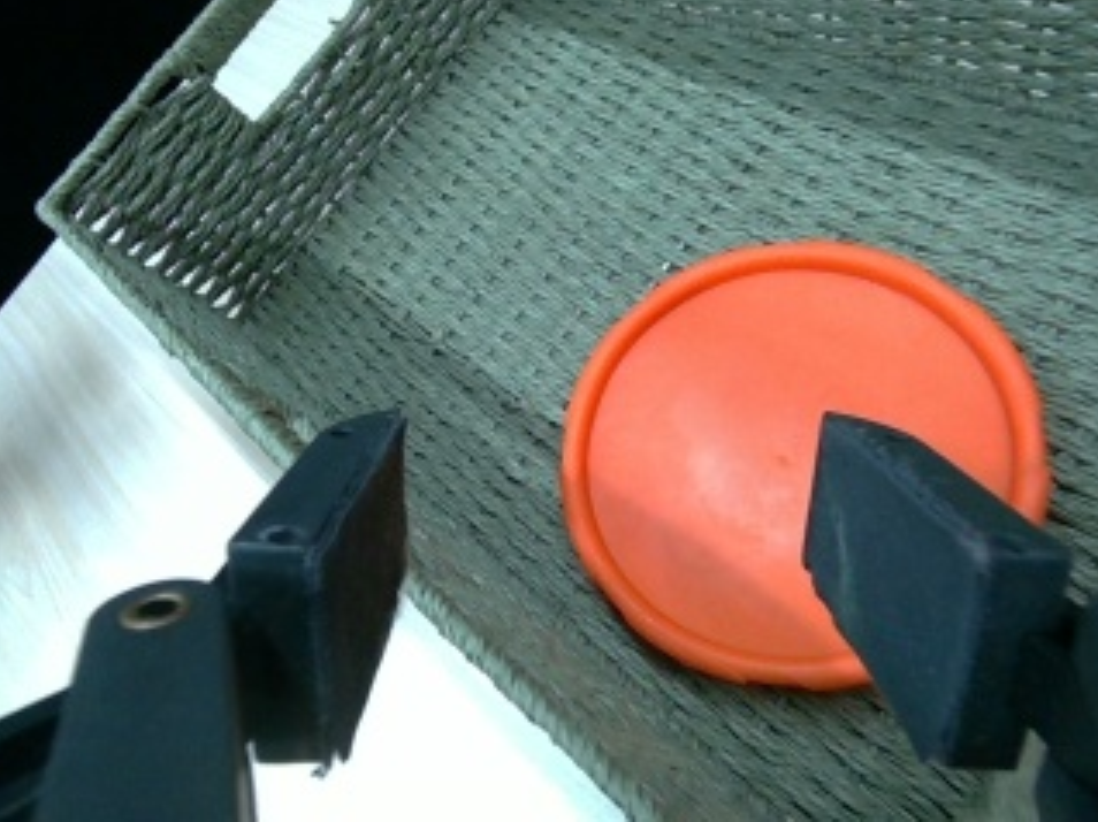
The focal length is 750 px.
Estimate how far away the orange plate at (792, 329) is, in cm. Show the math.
Physical size ≈ 14.6 cm
Opposite edges: (624, 612), (959, 298)
Apparent size = √((959 − 624)² + (612 − 298)²) = 459 px
Depth = focal length × physical size / apparent size = 750 × 14.6 / 459 = 23.9 cm
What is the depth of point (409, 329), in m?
0.355
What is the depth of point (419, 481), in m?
0.323
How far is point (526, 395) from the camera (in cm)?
31.6
